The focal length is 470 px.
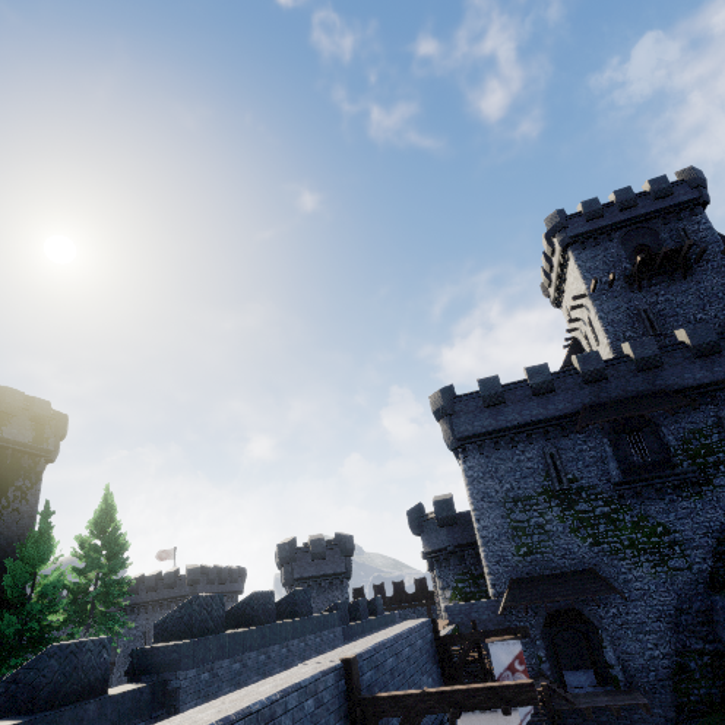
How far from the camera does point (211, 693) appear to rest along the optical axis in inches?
400

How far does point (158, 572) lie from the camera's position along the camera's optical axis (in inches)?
2074

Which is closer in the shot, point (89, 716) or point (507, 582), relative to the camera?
point (89, 716)

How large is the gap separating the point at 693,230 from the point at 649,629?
2909 centimetres

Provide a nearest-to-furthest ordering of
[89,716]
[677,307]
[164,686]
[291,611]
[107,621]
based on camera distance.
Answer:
[89,716]
[164,686]
[291,611]
[107,621]
[677,307]

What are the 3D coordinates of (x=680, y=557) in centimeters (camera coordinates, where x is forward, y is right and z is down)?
(2401, 1641, 1017)

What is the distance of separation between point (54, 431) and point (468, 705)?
37779 mm

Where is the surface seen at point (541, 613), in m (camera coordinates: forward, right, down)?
(24.66, 9.60, 13.55)

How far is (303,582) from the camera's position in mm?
40216

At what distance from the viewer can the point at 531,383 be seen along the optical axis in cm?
2906

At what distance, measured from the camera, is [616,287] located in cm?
3669

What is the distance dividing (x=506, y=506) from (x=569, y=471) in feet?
13.6

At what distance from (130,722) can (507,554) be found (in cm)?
2244

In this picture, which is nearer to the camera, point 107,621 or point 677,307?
point 107,621

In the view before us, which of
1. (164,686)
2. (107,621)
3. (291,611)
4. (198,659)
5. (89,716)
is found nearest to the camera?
(89,716)

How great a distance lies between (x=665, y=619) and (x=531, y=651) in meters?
6.81

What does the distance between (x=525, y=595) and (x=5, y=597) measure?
2881 cm

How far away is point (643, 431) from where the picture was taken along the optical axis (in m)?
27.3

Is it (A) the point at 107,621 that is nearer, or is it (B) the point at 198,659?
(B) the point at 198,659

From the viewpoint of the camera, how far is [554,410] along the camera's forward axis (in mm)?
28508

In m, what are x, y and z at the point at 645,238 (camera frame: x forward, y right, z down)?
(37.72, 22.19, -9.54)

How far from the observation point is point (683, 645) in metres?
22.4

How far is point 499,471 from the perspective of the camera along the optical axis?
93.2 ft
